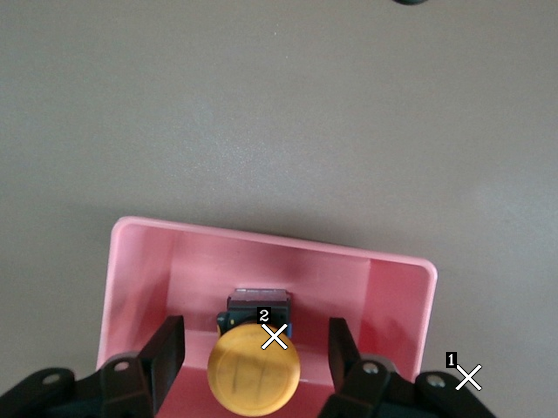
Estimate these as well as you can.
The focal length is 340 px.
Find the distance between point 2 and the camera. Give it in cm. approx. 13.9 centimetres
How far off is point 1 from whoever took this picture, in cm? approx. 22.6 centimetres
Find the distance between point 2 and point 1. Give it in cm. approx. 16.8 centimetres
